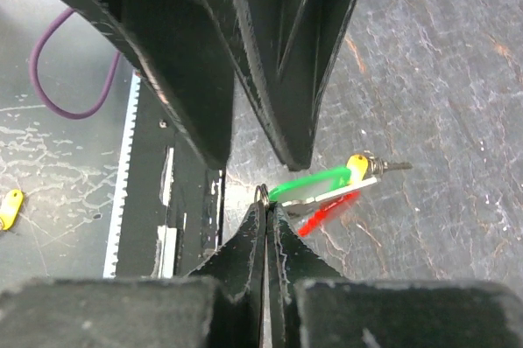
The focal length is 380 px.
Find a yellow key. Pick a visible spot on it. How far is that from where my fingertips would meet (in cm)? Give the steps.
Where the fingertips would meet: at (267, 210), depth ≈ 15.0 cm
Yellow key: at (14, 198), depth ≈ 45.2 cm
Forward = object depth - fingertip depth = 45.2 - 15.0 = 30.2 cm
Right of the fingertips ≈ -30.8 cm
Down from the fingertips ≈ 1.9 cm
Total distance = sqrt(forward^2 + right^2 + down^2) = sqrt(30.2^2 + (-30.8)^2 + 1.9^2) = 43.2 cm
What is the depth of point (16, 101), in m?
0.50
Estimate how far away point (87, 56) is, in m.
0.51
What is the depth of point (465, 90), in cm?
44.4
